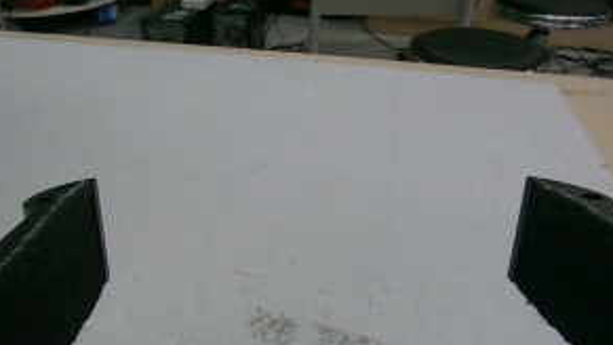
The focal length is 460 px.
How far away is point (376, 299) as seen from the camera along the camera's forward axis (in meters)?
0.202

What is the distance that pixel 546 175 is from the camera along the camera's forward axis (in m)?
0.286

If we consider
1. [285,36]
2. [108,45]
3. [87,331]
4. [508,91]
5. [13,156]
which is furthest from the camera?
[285,36]

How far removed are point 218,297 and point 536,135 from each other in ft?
0.802

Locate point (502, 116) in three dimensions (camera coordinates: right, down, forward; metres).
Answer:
(0.140, -0.040, 0.346)

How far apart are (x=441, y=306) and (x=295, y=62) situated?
27.5cm

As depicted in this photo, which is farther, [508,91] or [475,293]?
[508,91]

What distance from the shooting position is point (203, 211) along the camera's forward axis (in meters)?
0.244

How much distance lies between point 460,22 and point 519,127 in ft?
5.515

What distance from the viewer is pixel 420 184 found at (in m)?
0.274

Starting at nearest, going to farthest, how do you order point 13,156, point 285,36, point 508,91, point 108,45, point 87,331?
point 87,331 < point 13,156 < point 508,91 < point 108,45 < point 285,36

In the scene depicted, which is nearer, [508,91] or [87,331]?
[87,331]

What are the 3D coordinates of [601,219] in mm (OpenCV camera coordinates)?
(49, 8, 82)

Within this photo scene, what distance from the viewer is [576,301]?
8.8 centimetres

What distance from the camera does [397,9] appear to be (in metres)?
1.842

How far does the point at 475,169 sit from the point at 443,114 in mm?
71

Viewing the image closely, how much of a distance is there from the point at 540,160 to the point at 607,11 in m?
1.437

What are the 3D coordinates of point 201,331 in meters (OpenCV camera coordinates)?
(-0.043, 0.065, 0.182)

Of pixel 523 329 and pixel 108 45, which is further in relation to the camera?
pixel 108 45

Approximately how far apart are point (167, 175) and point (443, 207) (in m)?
0.158

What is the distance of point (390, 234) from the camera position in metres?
0.236

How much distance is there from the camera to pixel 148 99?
35.0 cm

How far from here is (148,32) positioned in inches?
61.47
